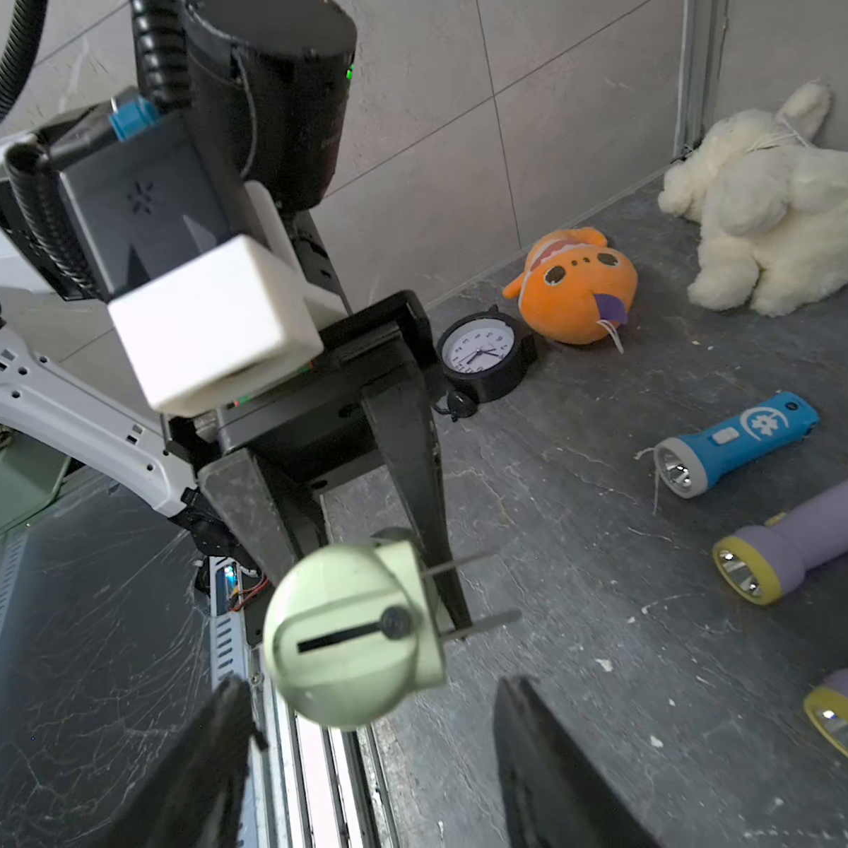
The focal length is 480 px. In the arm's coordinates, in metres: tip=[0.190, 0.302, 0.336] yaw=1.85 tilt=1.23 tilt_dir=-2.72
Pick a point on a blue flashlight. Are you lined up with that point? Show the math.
Blue flashlight: at (693, 461)
Where the gripper would land if it went straight down: (381, 695)
Offset right in the image ≈ 0.164 m
Offset up in the image ≈ 0.211 m
Image right, in the arm's axes = (cos(yaw), sin(yaw)) = (cos(1.85), sin(1.85)) = (-0.276, 0.961)
Image up, in the arm's axes = (-sin(yaw), cos(yaw)) = (-0.961, -0.276)
Move = offset right × image right + offset up × image up = 0.164 × (-0.276, 0.961) + 0.211 × (-0.961, -0.276) = (-0.248, 0.099) m
New position = tip + move = (0.190, 0.302) + (-0.248, 0.099) = (-0.058, 0.401) m
Distance to move = √((-0.248)² + 0.099²) = 0.267 m
Lined up (within 0.02 m)? 0.267 ≥ 0.02, so no
